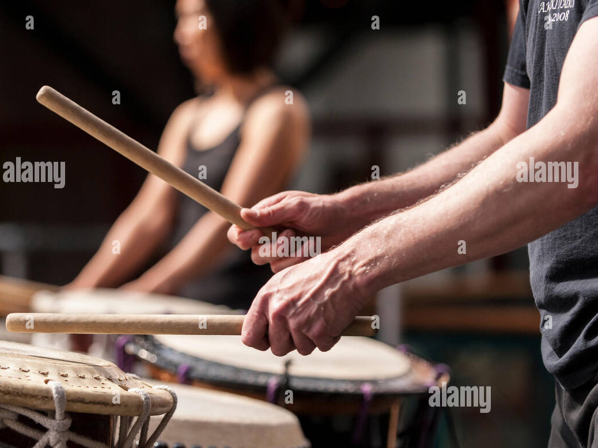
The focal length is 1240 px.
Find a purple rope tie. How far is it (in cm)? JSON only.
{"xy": [362, 413], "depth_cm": 170.6}
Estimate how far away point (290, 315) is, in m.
1.229
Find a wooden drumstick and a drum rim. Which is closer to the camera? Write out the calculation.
Wooden drumstick: pixel (150, 325), depth: about 126.4 cm
Drum rim: pixel (264, 379), depth: about 167.1 cm
Comparison: 126.4 < 167.1
Closer to the camera: wooden drumstick
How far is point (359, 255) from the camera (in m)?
1.225
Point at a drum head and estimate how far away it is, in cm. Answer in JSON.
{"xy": [301, 368], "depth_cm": 171.7}
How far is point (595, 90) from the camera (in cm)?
115.8
